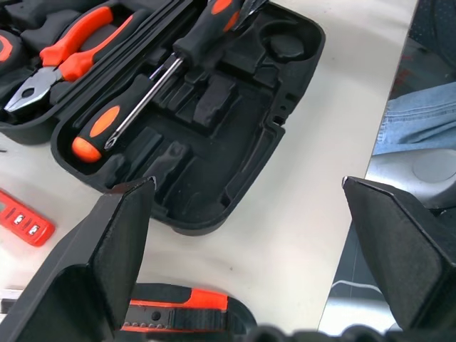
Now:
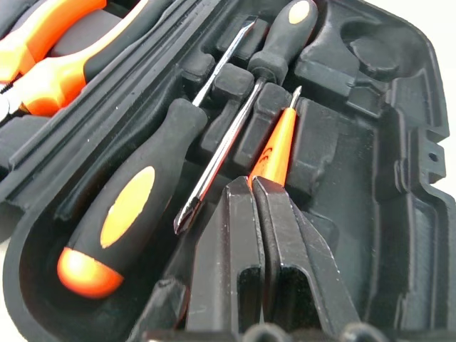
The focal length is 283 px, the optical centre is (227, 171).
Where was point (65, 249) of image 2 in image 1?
[76, 137]
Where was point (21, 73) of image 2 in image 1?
[62, 61]
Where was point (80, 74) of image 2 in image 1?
[90, 61]
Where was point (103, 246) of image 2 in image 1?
[91, 136]
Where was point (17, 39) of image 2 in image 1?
[61, 43]
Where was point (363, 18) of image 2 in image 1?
[284, 20]
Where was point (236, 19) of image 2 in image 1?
[192, 25]
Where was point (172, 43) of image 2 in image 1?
[142, 43]
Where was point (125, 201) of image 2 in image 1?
[104, 120]
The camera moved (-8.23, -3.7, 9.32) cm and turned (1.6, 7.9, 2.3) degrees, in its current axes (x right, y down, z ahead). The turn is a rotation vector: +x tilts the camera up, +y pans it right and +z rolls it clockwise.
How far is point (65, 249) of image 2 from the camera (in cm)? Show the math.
In image 1: (76, 137)
Lens distortion: small
Without the rotation = (76, 137) rotated by (-1.6, -7.9, -2.3) degrees = (21, 150)
Shift in y = 150 - 249 = -99 px
Pixels from centre = 150 - 171 = -21 px
Depth = (focal length · move down - pixels from centre · move ahead) / shift = (283 · (-3.7) - (-21) · 9.32) / (-99) = (-1047.1 - (-195.72)) / (-99) = -851.38 / (-99) = 8.6 cm
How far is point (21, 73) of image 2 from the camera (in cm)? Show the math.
In image 1: (62, 61)
Lens distortion: small
Without the rotation = (62, 61) rotated by (-1.6, -7.9, -2.3) degrees = (2, 68)
Shift in x = 2 - 21 = -19 px
Pixels from centre = 2 - 227 = -225 px
Depth = (focal length · move right - pixels from centre · move ahead) / shift = (283 · (-8.23) - (-225) · 9.32) / (-19) = (-2329.09 - (-2097)) / (-19) = -232.09 / (-19) = 12.2 cm
